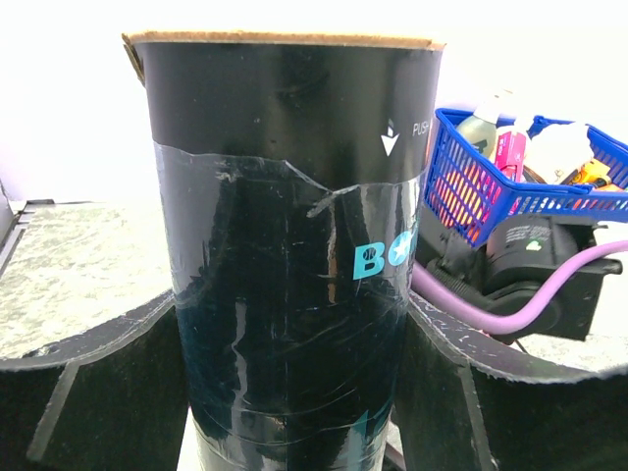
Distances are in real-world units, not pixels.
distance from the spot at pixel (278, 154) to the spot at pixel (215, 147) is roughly 1.2 cm
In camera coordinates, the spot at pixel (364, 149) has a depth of 6.8 cm.
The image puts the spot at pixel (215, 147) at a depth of 6.7 cm.
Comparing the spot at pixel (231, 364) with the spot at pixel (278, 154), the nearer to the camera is the spot at pixel (278, 154).
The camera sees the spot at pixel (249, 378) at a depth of 8.9 cm.
